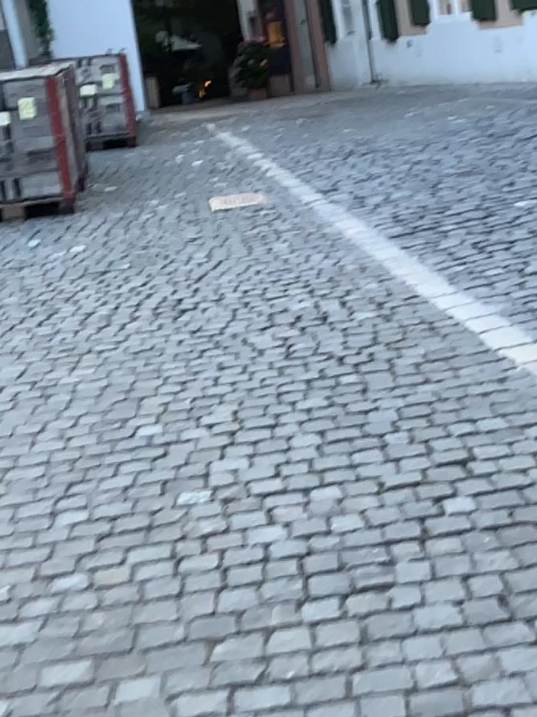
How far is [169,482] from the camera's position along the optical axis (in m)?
3.69

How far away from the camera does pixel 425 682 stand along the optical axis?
249 centimetres

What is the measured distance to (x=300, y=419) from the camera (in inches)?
160

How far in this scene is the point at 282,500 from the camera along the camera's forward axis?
345cm

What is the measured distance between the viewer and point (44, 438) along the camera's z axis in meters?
4.18

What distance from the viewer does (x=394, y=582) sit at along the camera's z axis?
291 centimetres

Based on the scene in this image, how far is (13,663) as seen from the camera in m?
2.78
